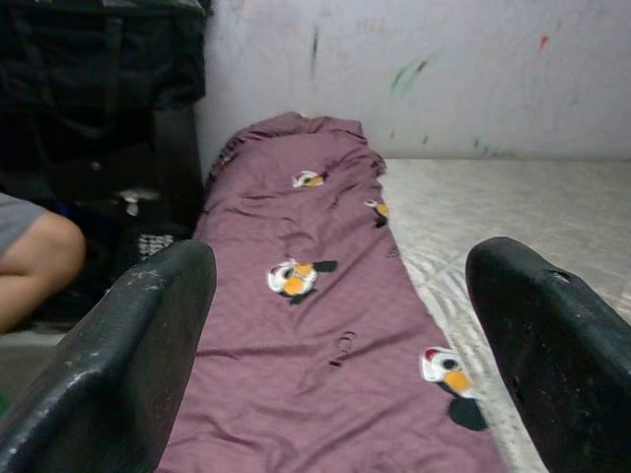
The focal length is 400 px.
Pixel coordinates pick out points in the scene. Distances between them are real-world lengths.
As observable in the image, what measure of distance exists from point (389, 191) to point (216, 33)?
0.685 m

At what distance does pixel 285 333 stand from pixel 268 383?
0.094 meters

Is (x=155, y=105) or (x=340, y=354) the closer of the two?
(x=340, y=354)

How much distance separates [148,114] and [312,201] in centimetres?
42.8

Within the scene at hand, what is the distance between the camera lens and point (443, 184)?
1.170 m

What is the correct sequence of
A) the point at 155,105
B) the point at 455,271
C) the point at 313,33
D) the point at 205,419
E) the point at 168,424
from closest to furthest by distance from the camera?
the point at 168,424 → the point at 205,419 → the point at 455,271 → the point at 155,105 → the point at 313,33

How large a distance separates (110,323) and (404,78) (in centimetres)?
134.1

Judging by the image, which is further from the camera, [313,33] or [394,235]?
[313,33]

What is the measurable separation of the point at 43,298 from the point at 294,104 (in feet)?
2.880

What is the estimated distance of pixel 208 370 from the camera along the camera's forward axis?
0.552 metres

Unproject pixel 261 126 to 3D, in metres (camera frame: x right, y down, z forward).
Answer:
(-0.172, -0.339, 1.235)

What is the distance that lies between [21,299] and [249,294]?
0.384m

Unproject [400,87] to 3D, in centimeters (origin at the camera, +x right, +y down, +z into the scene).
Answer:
(26.5, -47.6, 127.4)

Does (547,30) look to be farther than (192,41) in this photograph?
Yes

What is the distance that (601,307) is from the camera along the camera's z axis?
0.065 meters

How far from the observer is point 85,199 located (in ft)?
3.330

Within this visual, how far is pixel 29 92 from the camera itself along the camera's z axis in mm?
856

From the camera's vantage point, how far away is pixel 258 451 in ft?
1.461

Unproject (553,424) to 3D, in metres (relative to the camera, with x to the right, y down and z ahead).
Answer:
(0.041, 0.033, 0.069)

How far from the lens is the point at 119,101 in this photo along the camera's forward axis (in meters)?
0.873

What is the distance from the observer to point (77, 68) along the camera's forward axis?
0.841 meters

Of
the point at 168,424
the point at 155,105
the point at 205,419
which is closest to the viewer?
the point at 168,424

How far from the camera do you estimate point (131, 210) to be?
104.0cm
